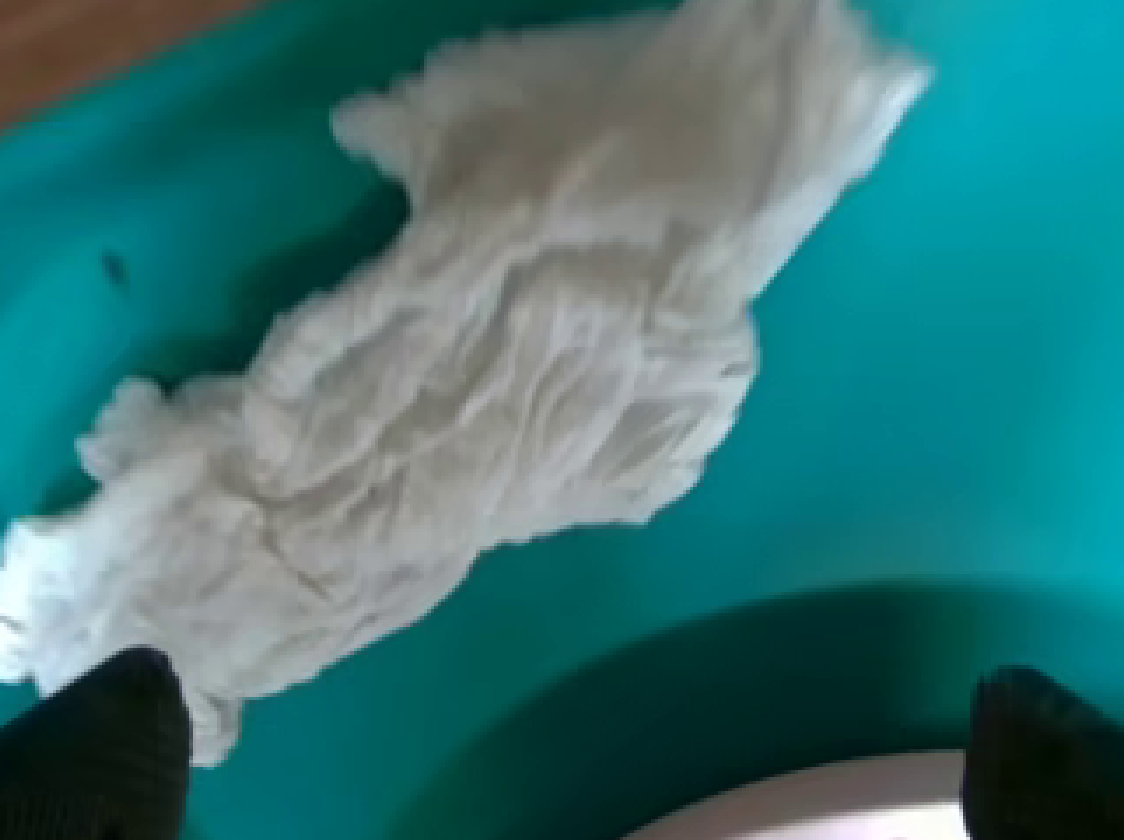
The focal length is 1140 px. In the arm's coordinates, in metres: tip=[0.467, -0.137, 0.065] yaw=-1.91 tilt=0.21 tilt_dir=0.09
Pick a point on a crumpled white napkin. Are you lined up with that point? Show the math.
Crumpled white napkin: at (505, 323)
Where the gripper would land: (609, 478)
Error right in the image ~ -0.012 m
Error up in the image ~ 0.020 m
Image right, in the arm's axes = (cos(yaw), sin(yaw)) = (cos(-1.91), sin(-1.91)) = (-0.333, -0.943)
Image up, in the arm's axes = (-sin(yaw), cos(yaw)) = (0.943, -0.333)
Move = error right * image right + error up * image up = -0.012 * (-0.333, -0.943) + 0.020 * (0.943, -0.333) = (0.023, 0.005) m
Goal = tip + move = (0.467, -0.137) + (0.023, 0.005) = (0.490, -0.132) m
Length of the move = sqrt(0.023**2 + 0.005**2) = 0.024 m
Lined up (within 0.02 m)? 0.024 >= 0.02, so no
